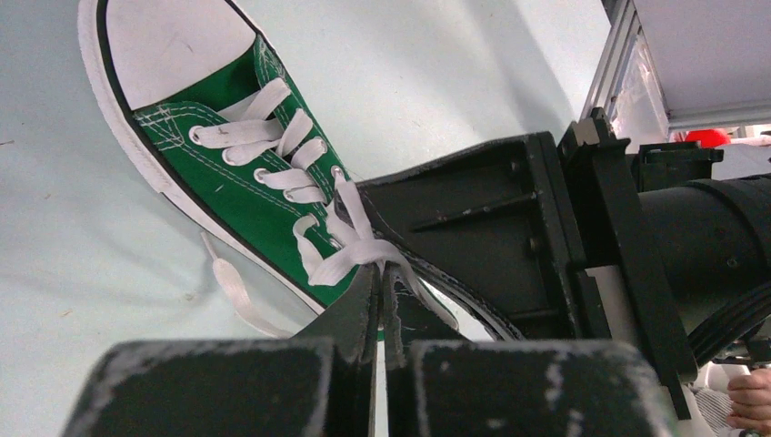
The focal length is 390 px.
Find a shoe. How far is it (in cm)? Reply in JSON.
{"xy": [223, 141], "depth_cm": 17.7}
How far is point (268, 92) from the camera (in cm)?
18.8
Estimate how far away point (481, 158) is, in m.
0.146
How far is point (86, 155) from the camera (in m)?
0.186
